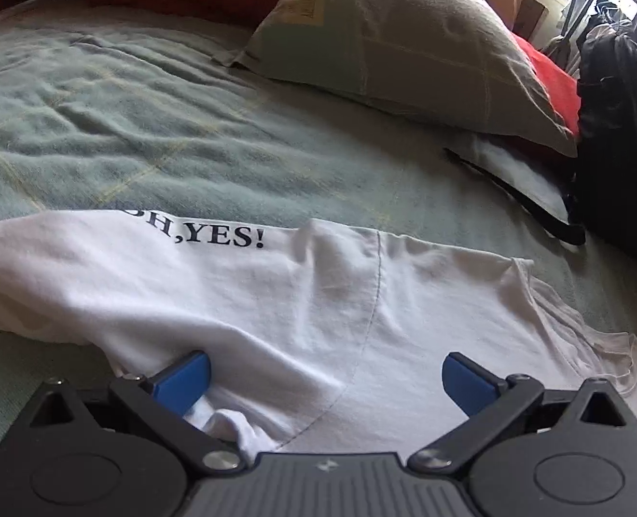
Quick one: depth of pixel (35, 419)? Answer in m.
0.062 m or so.

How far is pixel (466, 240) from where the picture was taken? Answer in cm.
Maybe 27.8 cm.

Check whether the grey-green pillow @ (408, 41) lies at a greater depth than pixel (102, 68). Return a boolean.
True

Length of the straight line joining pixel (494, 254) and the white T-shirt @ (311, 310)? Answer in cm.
Best guess: 16.3 cm.

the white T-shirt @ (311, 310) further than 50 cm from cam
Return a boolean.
False

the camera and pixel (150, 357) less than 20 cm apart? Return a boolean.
True

